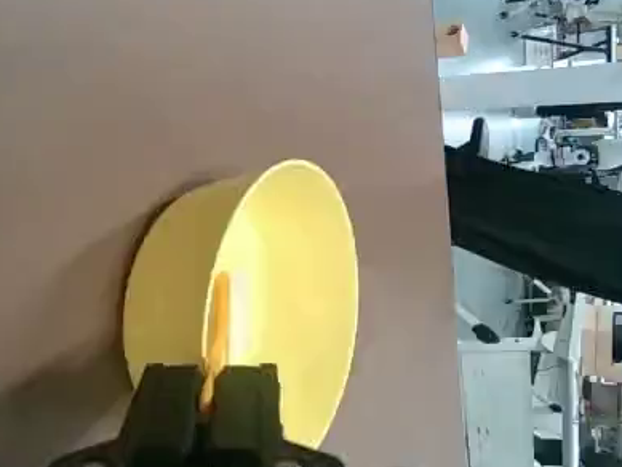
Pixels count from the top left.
Query: What's the distance from my viewpoint to the spot at (528,288) in centimetres?
Result: Somewhere near 475.4 cm.
Query: How far are the spot at (402,235) and the spot at (618,440) from each other in centimetres?
Result: The distance is about 215.7 cm.
Query: Estimate the camera's range to the spot at (618,440). Give it in centimetres.
Result: It's 226.6 cm away.
Query: What's the distance to the spot at (558,95) from the camera position in centimetres?
Result: I'd estimate 192.1 cm.
Query: Report the depth value at the spot at (402,235). Give it in centimetres.
Result: It's about 48.2 cm away.
Query: Which sits closer to the camera, the spot at (37,378) or the spot at (258,147), in this frame?
Result: Should be the spot at (37,378).
Query: I need the actual distance from the spot at (258,147) to the spot at (528,288), not the on-screen one. Give it in centimetres.
Result: I'd say 477.0 cm.
